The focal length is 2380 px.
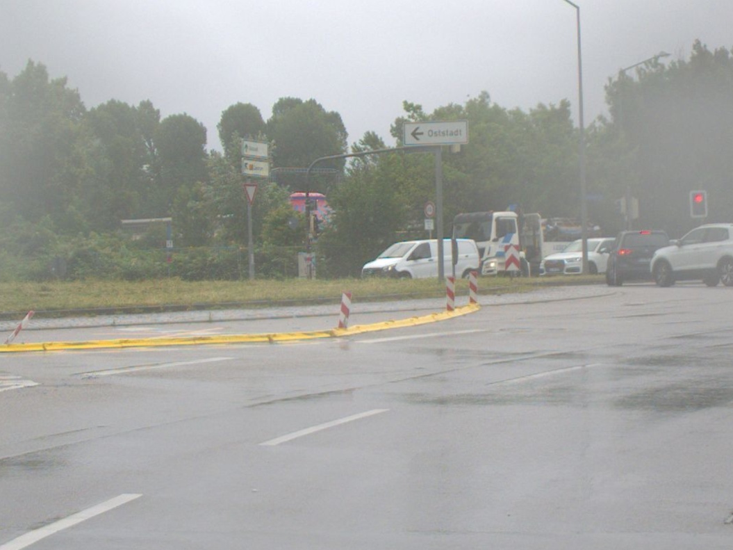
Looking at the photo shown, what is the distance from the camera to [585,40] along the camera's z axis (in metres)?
45.3

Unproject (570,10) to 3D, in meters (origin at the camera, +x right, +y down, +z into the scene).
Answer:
(3.90, -5.02, 45.64)

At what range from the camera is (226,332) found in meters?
31.2

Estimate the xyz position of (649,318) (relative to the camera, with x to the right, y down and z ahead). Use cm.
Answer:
(397, 60, 3358)

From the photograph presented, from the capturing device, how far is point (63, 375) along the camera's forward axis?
2321cm

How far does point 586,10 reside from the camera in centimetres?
4530

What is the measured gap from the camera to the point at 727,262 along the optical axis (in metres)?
59.7

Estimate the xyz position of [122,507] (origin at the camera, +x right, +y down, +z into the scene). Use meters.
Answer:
(-1.32, 1.25, 12.82)

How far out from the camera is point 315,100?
46.0 meters

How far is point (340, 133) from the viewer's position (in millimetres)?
45690

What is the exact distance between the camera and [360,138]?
4566 centimetres

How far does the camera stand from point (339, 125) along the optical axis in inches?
1802
